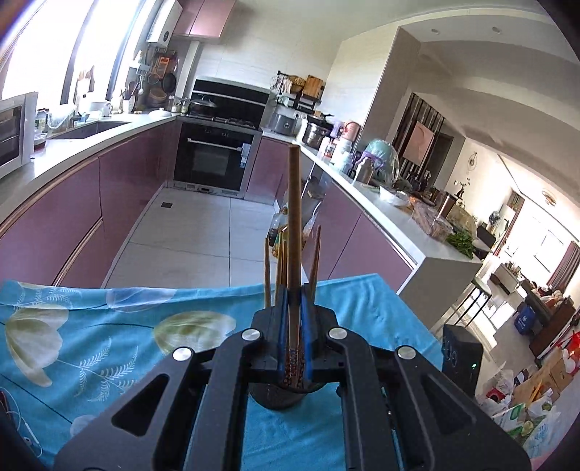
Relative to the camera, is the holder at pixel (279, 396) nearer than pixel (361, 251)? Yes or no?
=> yes
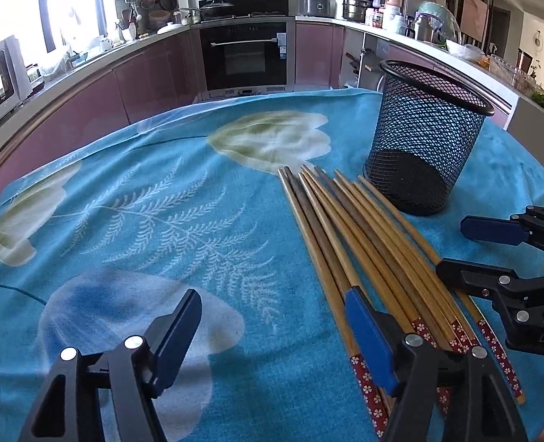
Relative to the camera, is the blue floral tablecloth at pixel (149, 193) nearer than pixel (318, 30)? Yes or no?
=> yes
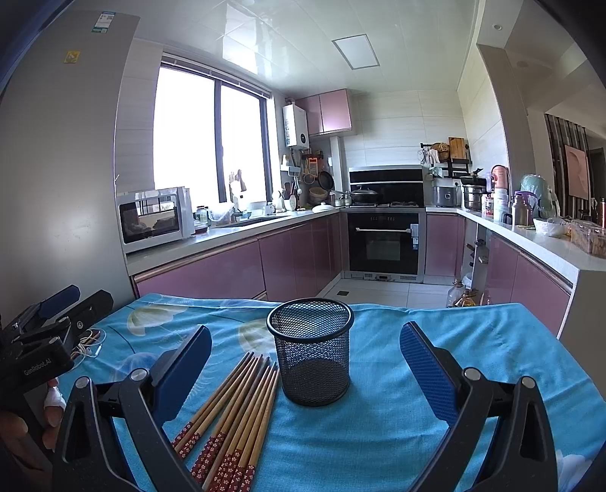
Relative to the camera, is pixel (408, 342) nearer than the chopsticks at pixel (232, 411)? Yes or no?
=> yes
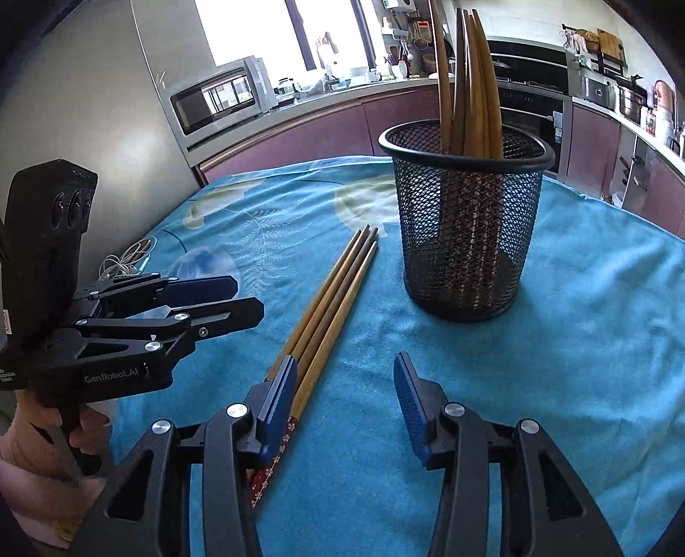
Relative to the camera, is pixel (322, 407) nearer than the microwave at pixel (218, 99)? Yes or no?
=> yes
